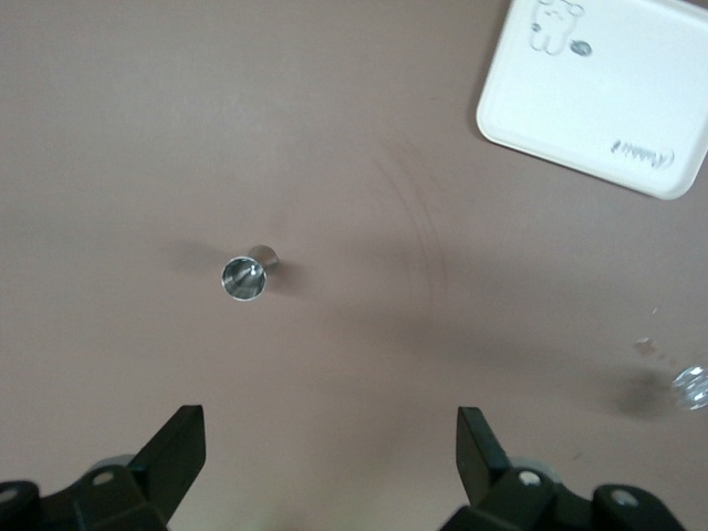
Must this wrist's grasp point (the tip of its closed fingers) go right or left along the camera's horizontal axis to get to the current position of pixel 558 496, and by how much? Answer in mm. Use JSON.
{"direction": "right", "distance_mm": 58}

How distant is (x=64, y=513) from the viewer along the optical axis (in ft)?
0.330

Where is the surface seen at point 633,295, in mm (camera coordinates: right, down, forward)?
(392, 37, 605)

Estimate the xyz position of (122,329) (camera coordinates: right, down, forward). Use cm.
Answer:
(-31.9, 8.0, 57.8)

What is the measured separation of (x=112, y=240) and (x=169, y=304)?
11.0 cm

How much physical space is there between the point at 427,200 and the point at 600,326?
1.028 feet

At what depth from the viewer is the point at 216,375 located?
599mm

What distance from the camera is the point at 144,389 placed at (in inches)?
23.53

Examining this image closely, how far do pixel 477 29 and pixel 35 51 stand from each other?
528 mm

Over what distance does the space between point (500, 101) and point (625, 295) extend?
0.327 metres

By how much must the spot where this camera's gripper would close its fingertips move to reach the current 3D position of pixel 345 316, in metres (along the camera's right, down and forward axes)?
(-0.006, 0.002, 0.426)

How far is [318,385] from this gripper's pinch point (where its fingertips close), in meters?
0.459

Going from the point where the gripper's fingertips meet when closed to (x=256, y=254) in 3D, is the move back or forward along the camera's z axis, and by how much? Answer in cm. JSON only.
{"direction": "forward", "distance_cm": 39.5}

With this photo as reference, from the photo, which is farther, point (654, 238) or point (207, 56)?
point (654, 238)

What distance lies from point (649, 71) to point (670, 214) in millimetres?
190

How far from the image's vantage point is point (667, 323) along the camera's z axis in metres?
0.616

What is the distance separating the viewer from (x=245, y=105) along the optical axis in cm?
52.7

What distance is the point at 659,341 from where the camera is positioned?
62.1cm

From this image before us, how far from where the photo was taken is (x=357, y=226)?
0.565 metres

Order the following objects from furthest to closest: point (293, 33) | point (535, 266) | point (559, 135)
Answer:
point (535, 266), point (559, 135), point (293, 33)

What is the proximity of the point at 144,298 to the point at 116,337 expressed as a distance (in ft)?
0.232

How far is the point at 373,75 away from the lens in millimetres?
527

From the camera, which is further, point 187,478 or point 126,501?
point 187,478

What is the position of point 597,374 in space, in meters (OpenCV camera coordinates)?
(0.354, 0.154, 0.627)

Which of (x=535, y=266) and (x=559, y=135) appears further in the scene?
(x=535, y=266)

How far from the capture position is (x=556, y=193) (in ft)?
1.865

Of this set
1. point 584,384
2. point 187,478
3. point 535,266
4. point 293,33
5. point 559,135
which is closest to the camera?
point 187,478
